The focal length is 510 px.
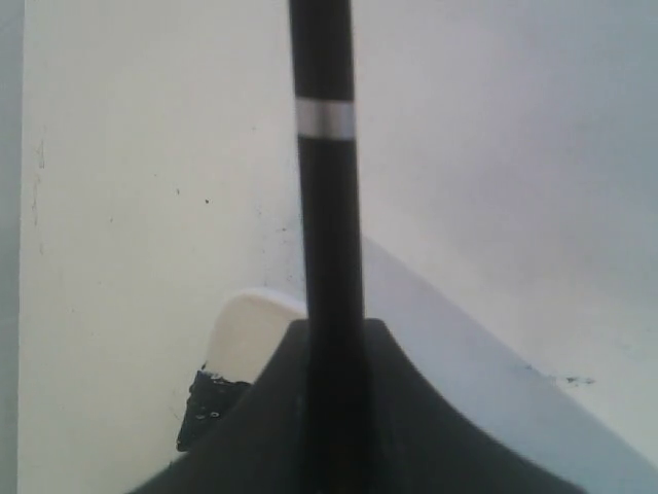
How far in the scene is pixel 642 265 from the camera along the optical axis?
115 mm

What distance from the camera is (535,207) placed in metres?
0.13

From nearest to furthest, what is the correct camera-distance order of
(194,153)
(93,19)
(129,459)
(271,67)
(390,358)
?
(390,358)
(271,67)
(194,153)
(93,19)
(129,459)

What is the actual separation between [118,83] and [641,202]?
0.24 m

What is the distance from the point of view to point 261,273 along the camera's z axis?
0.21m

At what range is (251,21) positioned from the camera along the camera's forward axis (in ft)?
0.61

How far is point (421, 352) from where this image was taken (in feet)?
0.53

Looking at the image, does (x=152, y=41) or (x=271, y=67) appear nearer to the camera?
(x=271, y=67)

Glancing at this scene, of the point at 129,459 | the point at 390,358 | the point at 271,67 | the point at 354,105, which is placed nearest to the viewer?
the point at 390,358

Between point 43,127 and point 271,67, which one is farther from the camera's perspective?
point 43,127

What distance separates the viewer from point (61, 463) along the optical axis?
1.407 feet

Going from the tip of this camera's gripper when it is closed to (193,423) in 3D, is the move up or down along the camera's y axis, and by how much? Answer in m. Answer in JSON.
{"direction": "down", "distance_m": 0.054}

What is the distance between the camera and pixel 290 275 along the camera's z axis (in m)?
0.20

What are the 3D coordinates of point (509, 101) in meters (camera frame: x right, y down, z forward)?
(0.046, -0.031, 0.128)

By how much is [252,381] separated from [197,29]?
0.14 metres

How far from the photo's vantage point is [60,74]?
0.997 ft

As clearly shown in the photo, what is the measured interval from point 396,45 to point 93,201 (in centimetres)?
22.6

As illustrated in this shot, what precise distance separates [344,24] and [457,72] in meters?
0.04

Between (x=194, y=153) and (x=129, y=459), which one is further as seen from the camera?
(x=129, y=459)

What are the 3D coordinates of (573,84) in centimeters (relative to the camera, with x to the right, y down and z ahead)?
(5.7, -3.2, 11.8)

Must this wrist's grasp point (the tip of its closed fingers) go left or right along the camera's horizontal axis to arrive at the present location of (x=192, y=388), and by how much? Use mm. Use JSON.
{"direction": "left", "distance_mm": 59}

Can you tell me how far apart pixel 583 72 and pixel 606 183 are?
1.02 inches

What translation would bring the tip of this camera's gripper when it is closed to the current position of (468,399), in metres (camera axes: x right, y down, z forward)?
(0.040, 0.018, 0.031)

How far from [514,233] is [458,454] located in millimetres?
77

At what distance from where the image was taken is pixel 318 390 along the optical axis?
0.313 feet

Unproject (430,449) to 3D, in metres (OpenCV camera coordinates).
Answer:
(0.014, 0.031, 0.071)

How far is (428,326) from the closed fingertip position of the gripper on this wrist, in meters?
0.05
